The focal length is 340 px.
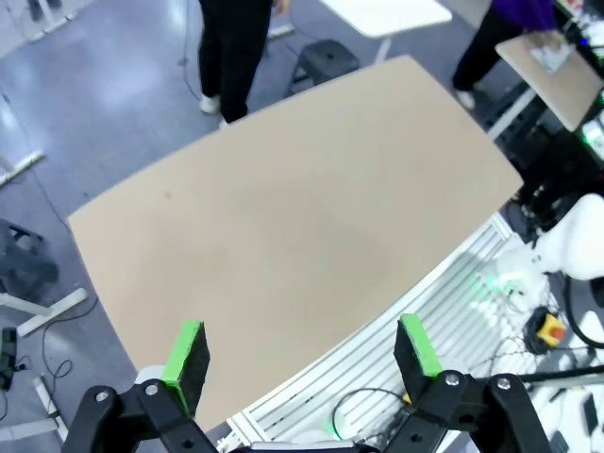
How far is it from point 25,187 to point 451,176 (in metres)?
2.260

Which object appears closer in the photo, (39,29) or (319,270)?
(319,270)

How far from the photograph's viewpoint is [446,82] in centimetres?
232.7

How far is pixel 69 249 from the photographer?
154.5cm

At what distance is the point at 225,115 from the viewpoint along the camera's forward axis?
171.2cm

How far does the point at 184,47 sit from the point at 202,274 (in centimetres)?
210.8

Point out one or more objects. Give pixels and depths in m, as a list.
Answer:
- worktop (284, 209): 0.802 m

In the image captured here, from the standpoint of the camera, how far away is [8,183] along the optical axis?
1611mm

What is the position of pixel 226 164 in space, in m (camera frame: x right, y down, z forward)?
(-0.185, -0.169, 0.825)

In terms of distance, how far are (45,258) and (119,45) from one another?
1687mm

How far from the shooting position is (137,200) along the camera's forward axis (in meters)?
0.761

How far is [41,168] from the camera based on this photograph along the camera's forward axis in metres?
1.678

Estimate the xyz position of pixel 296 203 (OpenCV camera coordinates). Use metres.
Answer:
(-0.012, -0.070, 0.812)

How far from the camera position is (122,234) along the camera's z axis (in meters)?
0.727

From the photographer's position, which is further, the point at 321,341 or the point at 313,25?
the point at 313,25

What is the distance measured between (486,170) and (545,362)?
2.210ft

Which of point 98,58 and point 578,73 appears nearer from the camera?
point 578,73

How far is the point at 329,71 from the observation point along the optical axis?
63.08 inches
